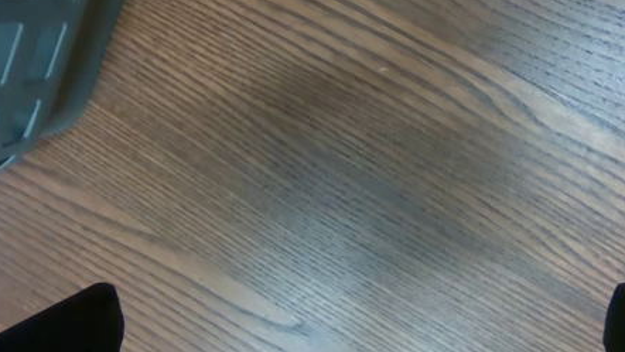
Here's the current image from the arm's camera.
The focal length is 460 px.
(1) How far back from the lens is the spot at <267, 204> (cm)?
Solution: About 24 cm from the camera.
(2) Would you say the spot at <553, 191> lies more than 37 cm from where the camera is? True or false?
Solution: False.
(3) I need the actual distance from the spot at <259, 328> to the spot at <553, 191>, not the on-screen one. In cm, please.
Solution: Somewhere around 17 cm.
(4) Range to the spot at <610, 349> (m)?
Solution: Roughly 0.08 m from the viewpoint.
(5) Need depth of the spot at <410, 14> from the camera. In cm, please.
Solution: Depth: 19 cm.
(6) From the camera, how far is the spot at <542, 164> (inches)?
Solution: 8 in or so.
